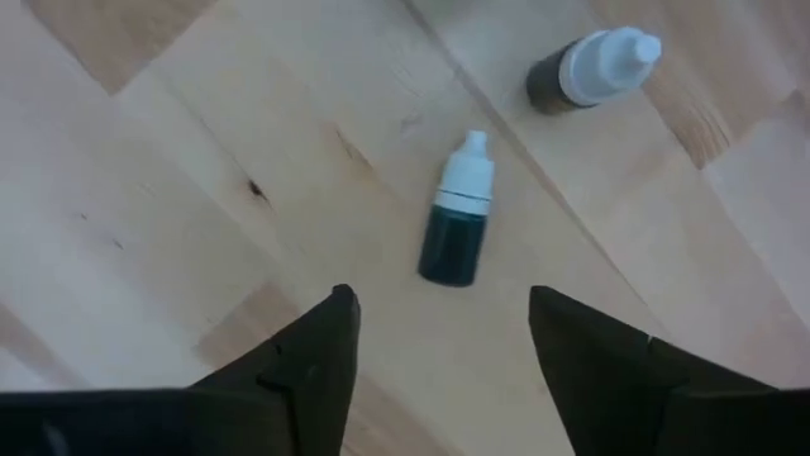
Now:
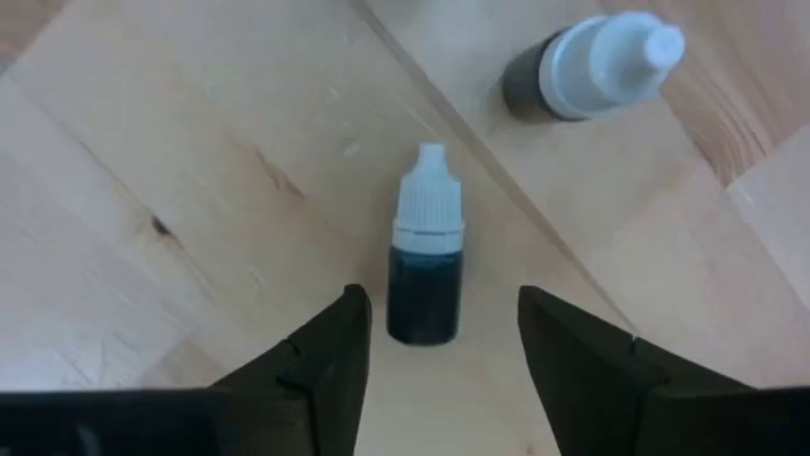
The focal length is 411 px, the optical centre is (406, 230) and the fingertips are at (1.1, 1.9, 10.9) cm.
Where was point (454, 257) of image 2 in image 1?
[482, 218]
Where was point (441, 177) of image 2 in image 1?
[480, 157]
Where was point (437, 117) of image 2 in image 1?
[475, 107]
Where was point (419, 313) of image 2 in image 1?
[446, 259]
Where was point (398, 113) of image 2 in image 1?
[446, 103]
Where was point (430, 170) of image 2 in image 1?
[473, 151]
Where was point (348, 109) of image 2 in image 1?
[409, 100]
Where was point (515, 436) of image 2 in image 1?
[525, 371]
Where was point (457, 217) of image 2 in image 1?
[489, 188]
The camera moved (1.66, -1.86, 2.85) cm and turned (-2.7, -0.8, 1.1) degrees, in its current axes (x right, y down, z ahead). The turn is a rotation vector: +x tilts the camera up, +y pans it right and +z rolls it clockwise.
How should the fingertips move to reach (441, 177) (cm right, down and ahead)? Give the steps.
Match in image 1: (480, 157)
Lens distortion: small
Without the rotation = (480, 157) rotated by (2.7, 0.8, -1.1) degrees = (485, 135)
Parallax in x = 485 − 441 = 44 px
Pixels from centre = 485 − 406 = 79 px
Depth = (focal length × move right − pixels from centre × move ahead) / parallax = (411 × 1.66 − 79 × 2.85) / 44 = (682.26 − 225.15) / 44 = 457.11 / 44 = 10.4 cm
Right of the camera = (x − centre x) × depth / focal length = (441 − 406) × 10.4 / 411 = 0.9 cm
Down from the camera = (y − centre y) × depth / focal length = (177 − 230) × 10.4 / 411 = -1.3 cm
Offset = (right, down, depth) − fingertips = (0.9, -1.3, 10.4) − (1.1, 1.9, 10.9) = (-0.2, -3.2, -0.5) cm
Would the fingertips close on that exact spot? no
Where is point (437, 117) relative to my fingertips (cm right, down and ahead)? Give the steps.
Match in image 1: (475, 107)
Lens distortion: small
Without the rotation = (475, 107) rotated by (2.7, 0.8, -1.1) degrees = (479, 84)
Parallax in x = 479 − 437 = 42 px
Pixels from centre = 479 − 406 = 73 px
Depth = (focal length × move right − pixels from centre × move ahead) / parallax = (411 × 1.66 − 73 × 2.85) / 42 = (682.26 − 208.05) / 42 = 474.21 / 42 = 11.3 cm
Right of the camera = (x − centre x) × depth / focal length = (437 − 406) × 11.3 / 411 = 0.9 cm
Down from the camera = (y − centre y) × depth / focal length = (117 − 230) × 11.3 / 411 = -3.1 cm
Offset = (right, down, depth) − fingertips = (0.9, -3.1, 11.3) − (1.1, 1.9, 10.9) = (-0.2, -5.0, 0.4) cm
Would the fingertips close on that exact spot? no
